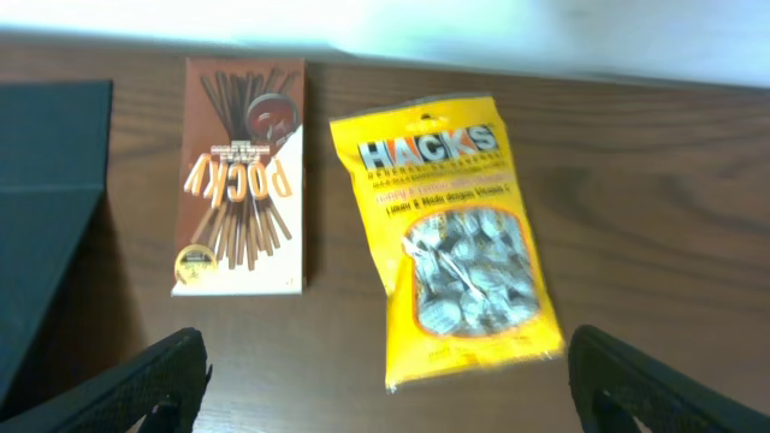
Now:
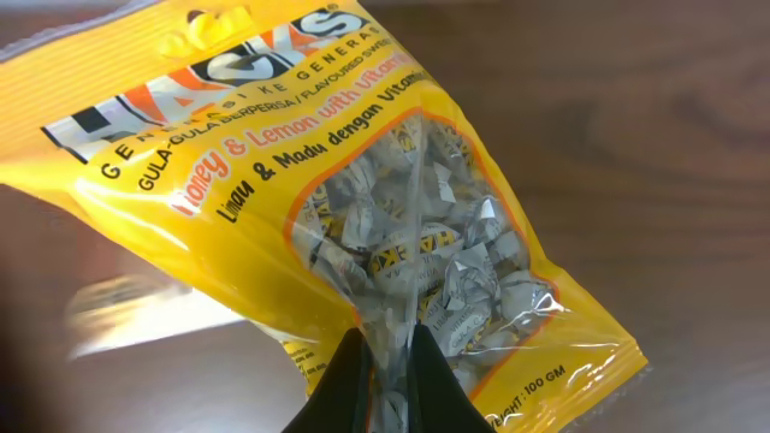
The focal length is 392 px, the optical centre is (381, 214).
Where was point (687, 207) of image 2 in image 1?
[654, 271]
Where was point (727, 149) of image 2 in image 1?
[696, 229]
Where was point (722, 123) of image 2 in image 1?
[694, 206]
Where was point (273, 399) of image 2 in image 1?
[290, 360]
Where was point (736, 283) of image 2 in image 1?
[691, 344]
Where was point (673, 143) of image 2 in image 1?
[648, 216]
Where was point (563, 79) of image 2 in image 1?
[560, 152]
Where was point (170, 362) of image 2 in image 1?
[221, 316]
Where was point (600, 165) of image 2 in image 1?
[581, 224]
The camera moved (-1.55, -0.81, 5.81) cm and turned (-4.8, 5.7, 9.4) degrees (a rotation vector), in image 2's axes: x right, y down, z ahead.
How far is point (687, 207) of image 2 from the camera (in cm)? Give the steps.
Same point in image 1: (654, 271)
Lens distortion: small
With the camera's turn undone = (654, 271) rotated by (4.8, -5.7, -9.4) degrees = (601, 196)
Parallax in x = 601 − 687 = -86 px
Pixels from centre = 601 − 381 = 220 px
Depth = (focal length × move right − pixels from centre × move ahead) / parallax = (392 × (-1.55) − 220 × 5.81) / (-86) = (-607.6 − 1278.2) / (-86) = -1885.8 / (-86) = 21.9 cm
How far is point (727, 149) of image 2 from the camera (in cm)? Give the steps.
Same point in image 1: (696, 229)
Lens distortion: small
With the camera's turn undone = (696, 229) rotated by (4.8, -5.7, -9.4) degrees = (634, 151)
Parallax in x = 634 − 727 = -93 px
Pixels from centre = 634 − 381 = 253 px
Depth = (focal length × move right − pixels from centre × move ahead) / parallax = (392 × (-1.55) − 253 × 5.81) / (-93) = (-607.6 − 1469.93) / (-93) = -2077.53 / (-93) = 22.3 cm
